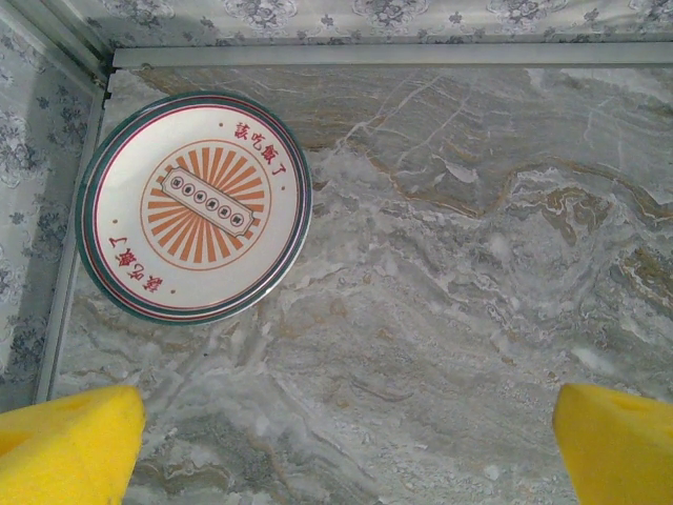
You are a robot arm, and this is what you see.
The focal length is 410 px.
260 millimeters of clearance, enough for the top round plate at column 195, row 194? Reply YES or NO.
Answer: YES
